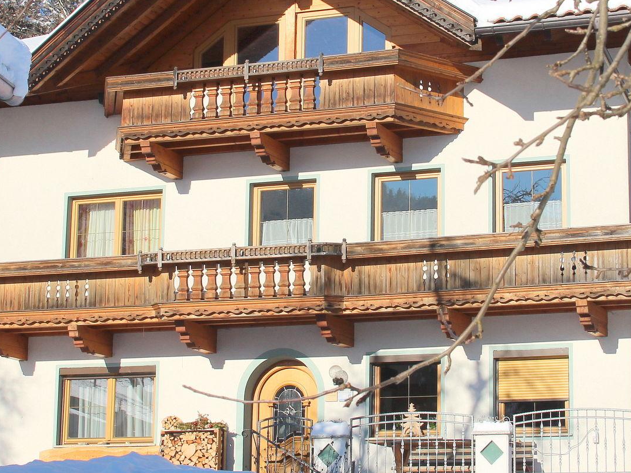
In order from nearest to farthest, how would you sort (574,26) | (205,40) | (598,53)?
(598,53)
(574,26)
(205,40)

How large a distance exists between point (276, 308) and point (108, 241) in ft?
15.0

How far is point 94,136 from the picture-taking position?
1073 inches

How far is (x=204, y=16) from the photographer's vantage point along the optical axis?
26602 mm

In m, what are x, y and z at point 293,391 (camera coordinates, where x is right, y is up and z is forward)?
(-0.38, -2.69, 25.46)

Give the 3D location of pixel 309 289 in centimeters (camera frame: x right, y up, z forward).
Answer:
(-9, -86, 2367)

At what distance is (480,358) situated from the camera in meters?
24.0

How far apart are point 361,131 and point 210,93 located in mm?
2726

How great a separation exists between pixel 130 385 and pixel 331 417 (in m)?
3.96

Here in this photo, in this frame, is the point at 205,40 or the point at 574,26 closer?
the point at 574,26

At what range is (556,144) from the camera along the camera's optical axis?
23.4 m

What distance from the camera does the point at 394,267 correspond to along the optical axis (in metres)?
23.6

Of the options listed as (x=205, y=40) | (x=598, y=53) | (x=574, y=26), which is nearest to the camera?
(x=598, y=53)

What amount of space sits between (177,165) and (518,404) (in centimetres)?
754

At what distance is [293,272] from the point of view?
23843mm

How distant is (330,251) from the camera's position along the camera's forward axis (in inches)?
929

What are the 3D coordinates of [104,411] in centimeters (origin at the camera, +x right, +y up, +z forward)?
(-380, -315, 2643)

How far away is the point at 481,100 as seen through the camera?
24.5m

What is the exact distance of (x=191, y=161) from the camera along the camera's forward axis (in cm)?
2658

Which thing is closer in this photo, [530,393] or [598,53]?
[598,53]

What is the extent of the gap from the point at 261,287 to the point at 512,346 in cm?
421

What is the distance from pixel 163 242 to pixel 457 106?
19.5 ft
